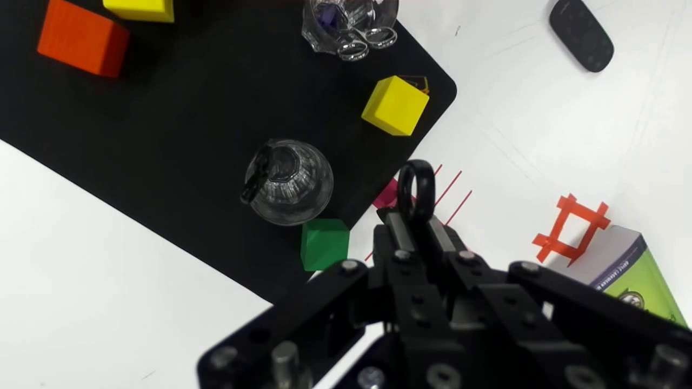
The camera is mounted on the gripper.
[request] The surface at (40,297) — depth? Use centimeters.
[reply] 41.7 cm
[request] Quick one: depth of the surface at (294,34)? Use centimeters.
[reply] 41.4 cm
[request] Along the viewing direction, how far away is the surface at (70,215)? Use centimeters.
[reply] 40.4 cm
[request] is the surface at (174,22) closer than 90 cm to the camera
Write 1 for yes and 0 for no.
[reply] 1
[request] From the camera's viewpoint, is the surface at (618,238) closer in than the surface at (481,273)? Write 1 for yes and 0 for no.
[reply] 0
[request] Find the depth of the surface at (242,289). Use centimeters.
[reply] 47.1 cm
